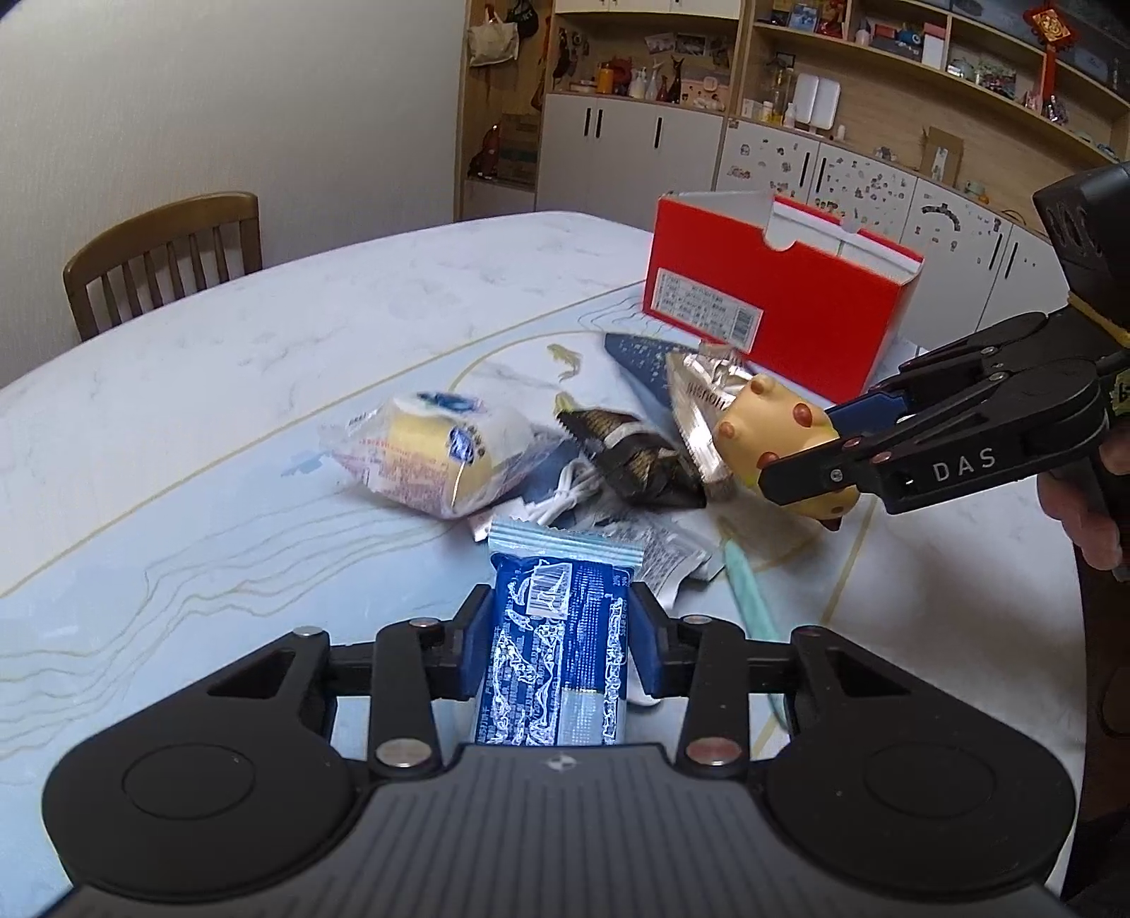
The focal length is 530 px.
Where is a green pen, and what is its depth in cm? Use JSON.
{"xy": [749, 587], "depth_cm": 21.8}
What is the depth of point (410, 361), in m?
0.354
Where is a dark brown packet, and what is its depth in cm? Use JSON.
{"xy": [629, 452], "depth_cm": 22.9}
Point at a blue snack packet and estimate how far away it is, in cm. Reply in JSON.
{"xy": [555, 664], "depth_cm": 13.6}
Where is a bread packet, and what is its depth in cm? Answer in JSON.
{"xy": [438, 452], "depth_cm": 21.4}
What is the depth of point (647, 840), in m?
0.045
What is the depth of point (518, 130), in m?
2.478
